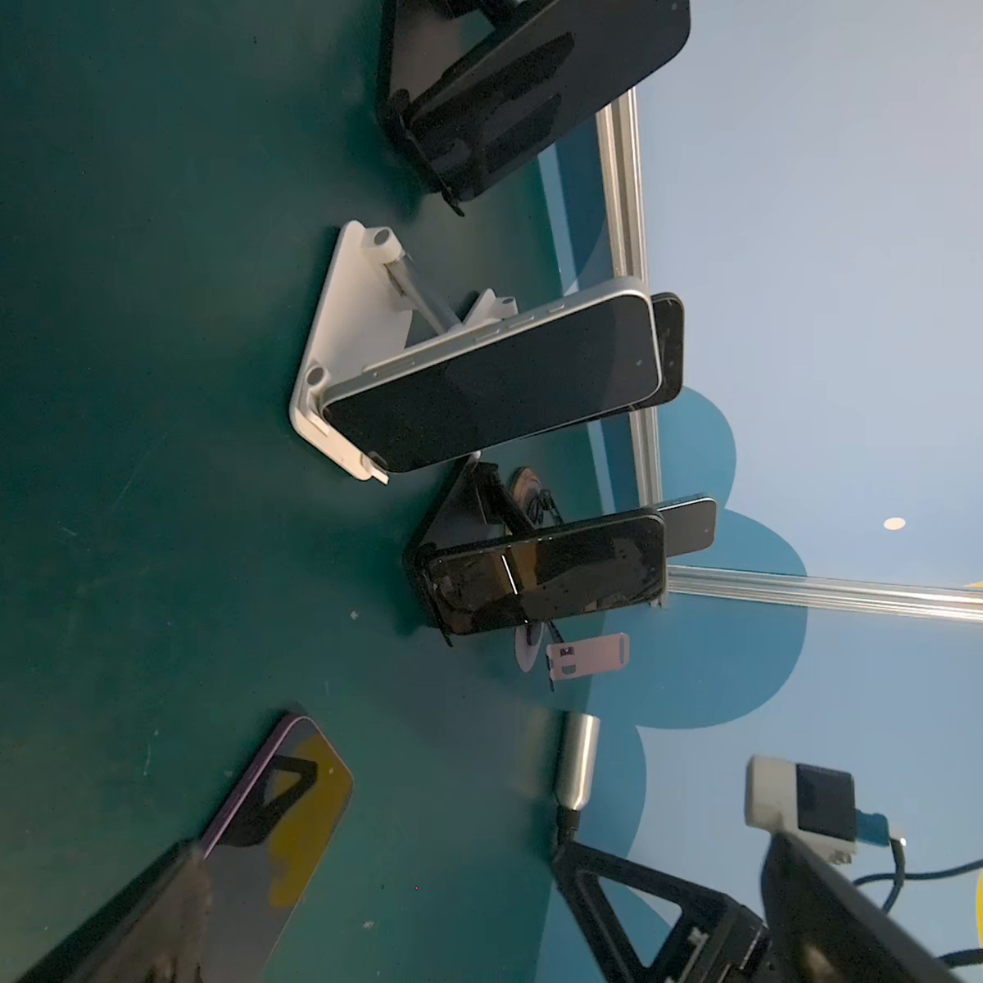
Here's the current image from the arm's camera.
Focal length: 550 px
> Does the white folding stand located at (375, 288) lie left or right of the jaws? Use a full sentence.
In this image, the white folding stand located at (375, 288) sits on the gripper's left.
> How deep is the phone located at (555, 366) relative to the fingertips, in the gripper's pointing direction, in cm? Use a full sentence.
Moving straight along its axis, the tool tip reaches the level of the phone located at (555, 366) after 17.7 centimeters.
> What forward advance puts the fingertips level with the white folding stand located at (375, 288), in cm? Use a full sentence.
In the pointing direction, the distance still to close between the jaws and the white folding stand located at (375, 288) is 24.5 centimeters.
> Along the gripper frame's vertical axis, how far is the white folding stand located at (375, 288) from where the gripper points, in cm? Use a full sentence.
The gripper's vertical error to the white folding stand located at (375, 288), expressed in its own frame, is 7.0 centimeters up.
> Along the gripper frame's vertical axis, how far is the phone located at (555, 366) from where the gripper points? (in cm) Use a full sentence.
The up/down offset of the phone located at (555, 366) from the tool axis, in the gripper's frame, is 4.6 centimeters up.
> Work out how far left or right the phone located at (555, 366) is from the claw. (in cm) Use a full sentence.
I need to move sideways to line up with the phone located at (555, 366), and the move is 3.3 centimeters right.
